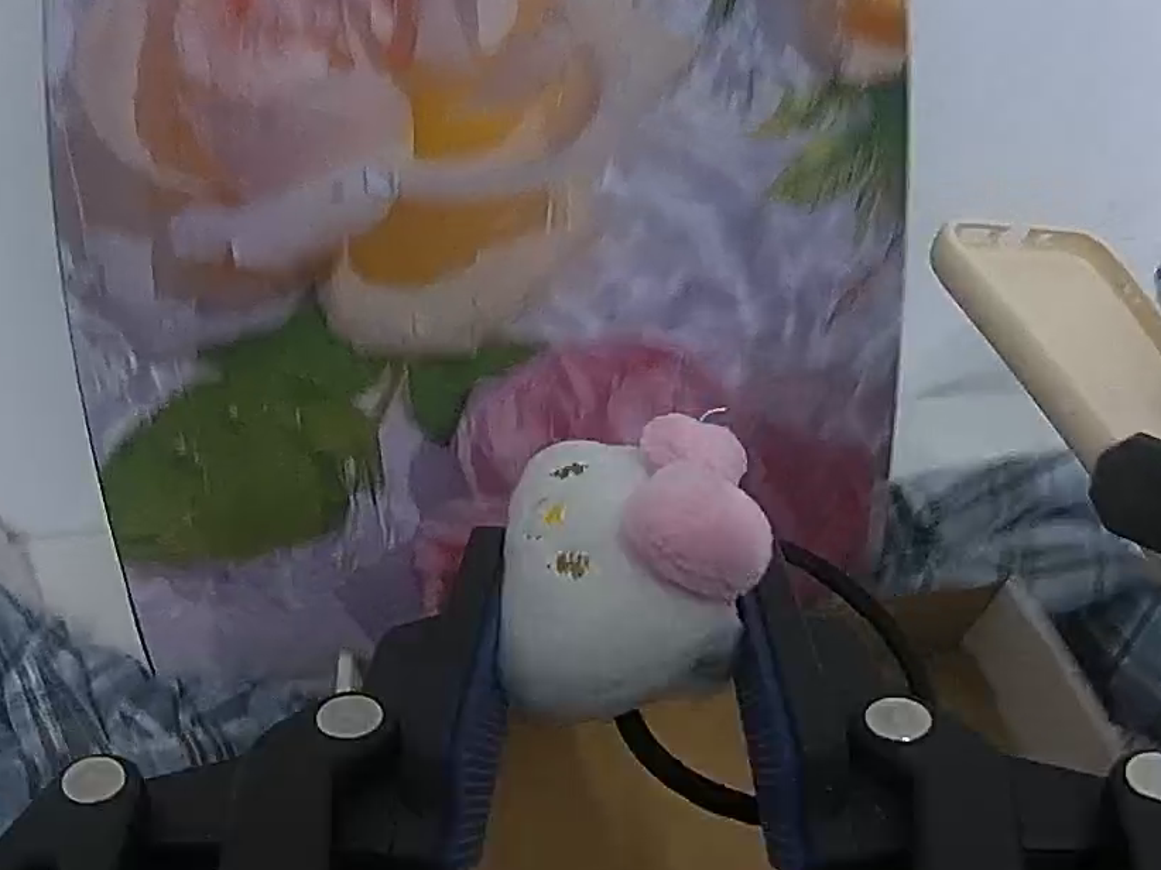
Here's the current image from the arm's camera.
Question: Give me the width of the small white plush toy, please.
Answer: 3.1 cm

Question: What's the depth of the beige phone case in this frame?
Answer: 18.0 cm

